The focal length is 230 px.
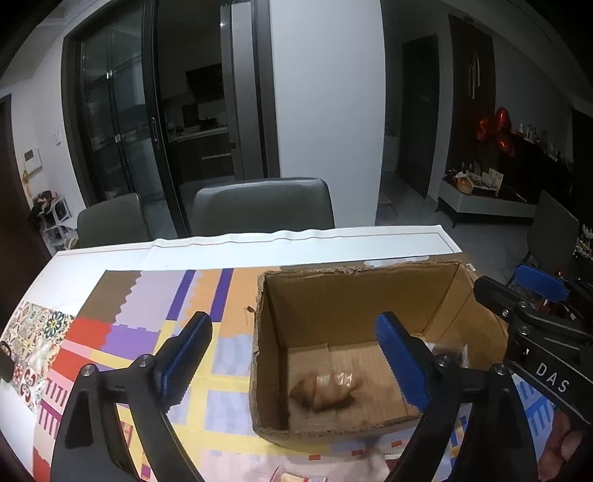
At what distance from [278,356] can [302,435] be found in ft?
0.58

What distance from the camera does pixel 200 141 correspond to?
2.73m

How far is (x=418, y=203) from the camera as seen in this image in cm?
226.8

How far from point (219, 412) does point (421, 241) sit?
540 millimetres

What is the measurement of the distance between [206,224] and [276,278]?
428mm

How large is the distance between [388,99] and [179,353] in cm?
356.9

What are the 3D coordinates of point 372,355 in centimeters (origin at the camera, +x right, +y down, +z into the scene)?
(10.8, 14.1, 27.7)

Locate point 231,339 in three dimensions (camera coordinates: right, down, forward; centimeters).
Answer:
(-9.5, 13.2, 32.0)

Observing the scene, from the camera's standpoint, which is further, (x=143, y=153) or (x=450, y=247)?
(x=143, y=153)

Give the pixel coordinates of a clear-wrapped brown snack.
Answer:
(326, 388)

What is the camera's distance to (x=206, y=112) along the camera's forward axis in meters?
2.74

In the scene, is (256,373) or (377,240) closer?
(256,373)

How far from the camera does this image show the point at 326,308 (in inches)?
9.57

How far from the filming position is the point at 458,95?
135.1 centimetres

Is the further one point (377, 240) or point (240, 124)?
point (240, 124)

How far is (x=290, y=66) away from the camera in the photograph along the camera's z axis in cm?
84.5

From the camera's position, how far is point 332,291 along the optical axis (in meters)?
0.23

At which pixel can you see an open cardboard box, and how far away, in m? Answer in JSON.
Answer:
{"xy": [356, 297], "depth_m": 0.234}

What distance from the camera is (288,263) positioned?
46.2 cm
